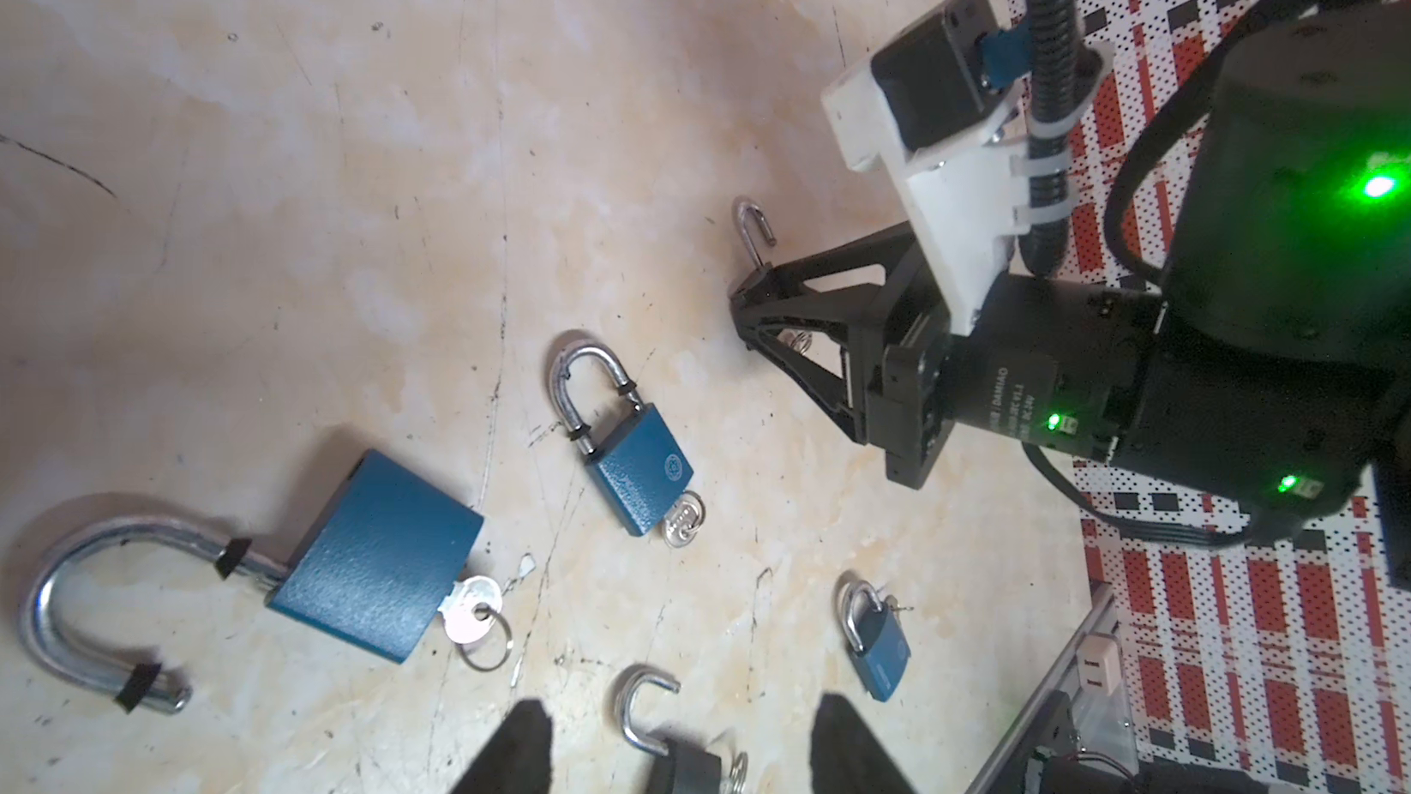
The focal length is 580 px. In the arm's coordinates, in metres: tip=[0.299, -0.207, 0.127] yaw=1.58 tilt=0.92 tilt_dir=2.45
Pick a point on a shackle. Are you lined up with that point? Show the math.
Shackle: at (65, 656)
Going straight down, the gripper lands at: (435, 635)
Gap right in the picture ≈ -0.082 m
Gap up in the picture ≈ 0.006 m (measured parallel to the ground, though from here the point appears below the landing spot)
Picture right, in the arm's axes = (cos(yaw), sin(yaw)) = (cos(1.58), sin(1.58)) = (-0.009, 1.000)
Picture up, in the arm's axes = (-sin(yaw), cos(yaw)) = (-1.000, -0.009)
Move = gap right × picture right + gap up × picture up = -0.082 × (-0.009, 1.000) + 0.006 × (-1.000, -0.009) = (-0.005, -0.082) m
Target = tip + move = (0.299, -0.207) + (-0.005, -0.082) = (0.294, -0.289) m
Distance to move = √((-0.005)² + (-0.082)²) = 0.082 m
Lined up (within 0.02 m)? 0.082 ≥ 0.02, so no
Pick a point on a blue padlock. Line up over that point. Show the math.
Blue padlock: at (369, 585)
Going straight down, the gripper lands at: (435, 635)
Gap right in the picture ≈ -0.024 m
Gap up in the picture ≈ 0.017 m
Picture right, in the arm's axes = (cos(yaw), sin(yaw)) = (cos(1.58), sin(1.58)) = (-0.009, 1.000)
Picture up, in the arm's axes = (-sin(yaw), cos(yaw)) = (-1.000, -0.009)
Move = gap right × picture right + gap up × picture up = -0.024 × (-0.009, 1.000) + 0.017 × (-1.000, -0.009) = (-0.017, -0.024) m
Target = tip + move = (0.299, -0.207) + (-0.017, -0.024) = (0.282, -0.231) m
Distance to move = √((-0.017)² + (-0.024)²) = 0.029 m
Already lined up (within 0.02 m)? 0.029 ≥ 0.02, so no
